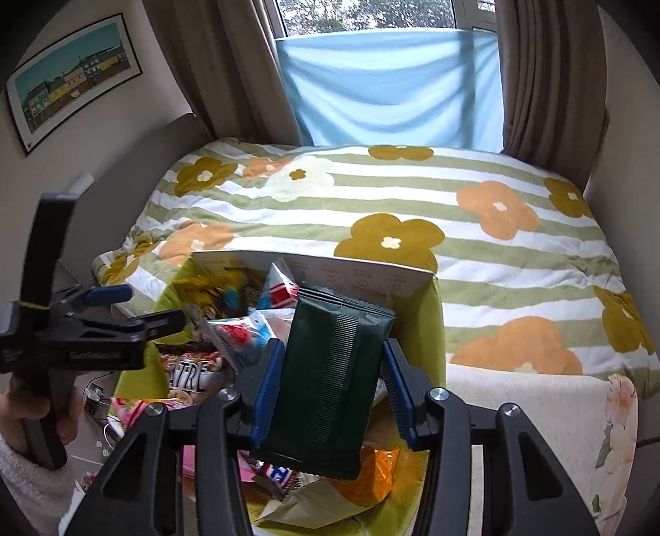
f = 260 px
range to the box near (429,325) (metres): 0.196
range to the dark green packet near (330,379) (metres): 0.102
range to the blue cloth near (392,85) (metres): 0.988
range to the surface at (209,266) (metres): 0.321
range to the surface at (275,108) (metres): 1.139
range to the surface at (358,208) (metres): 0.774
